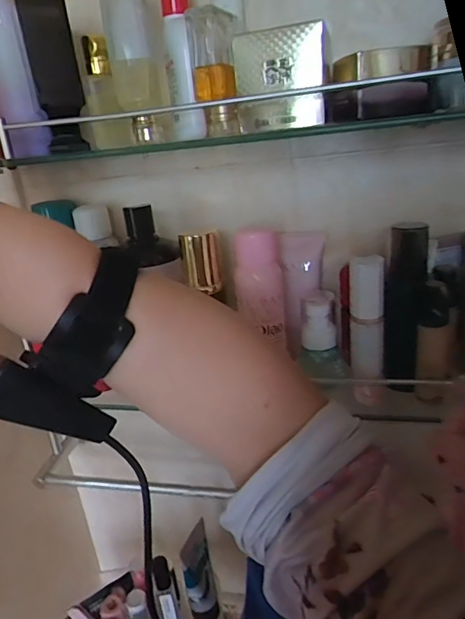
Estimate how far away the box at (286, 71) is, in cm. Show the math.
Opposite edges: (282, 25), (281, 129)
True size ≈ 8.5 cm
Apparent size = sqrt((282 - 281)^2 + (129 - 25)^2) = 104 px
Focal length ≈ 470 px
Depth = focal length * true size / apparent size = 470 * 8.5 / 104 = 38.4 cm
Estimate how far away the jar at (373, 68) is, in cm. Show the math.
Opposite edges: (328, 98), (429, 88)
True size ≈ 7.8 cm
Apparent size = sqrt((429 - 328)^2 + (98 - 88)^2) = 101 px
Depth = focal length * true size / apparent size = 470 * 7.8 / 101 = 36.3 cm
